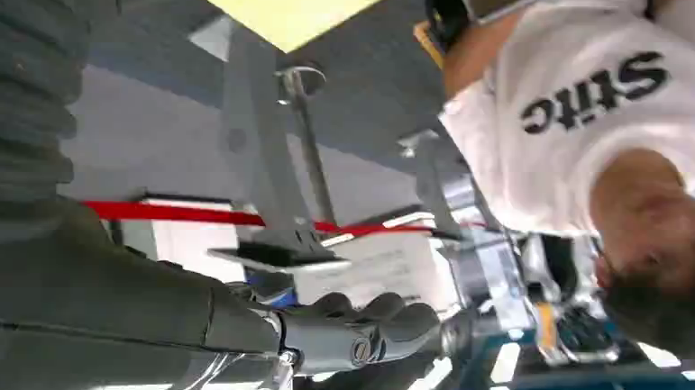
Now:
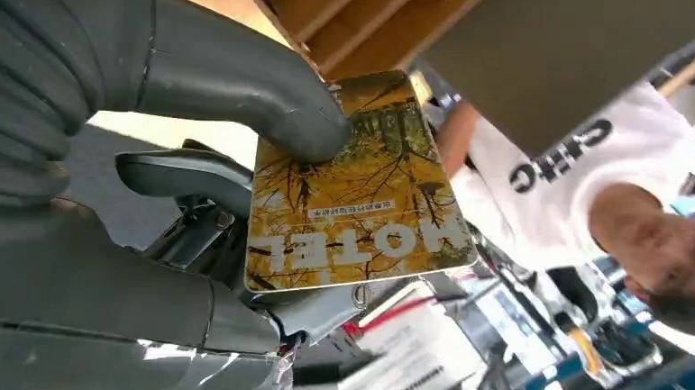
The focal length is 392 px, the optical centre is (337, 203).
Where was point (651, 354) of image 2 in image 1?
[606, 350]
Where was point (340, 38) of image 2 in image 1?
out of view
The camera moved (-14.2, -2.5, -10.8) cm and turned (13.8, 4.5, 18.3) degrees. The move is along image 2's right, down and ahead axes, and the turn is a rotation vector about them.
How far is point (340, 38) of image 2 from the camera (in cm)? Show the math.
In image 1: out of view, so can't triangulate
Depth by eye ≈ 26.5 cm
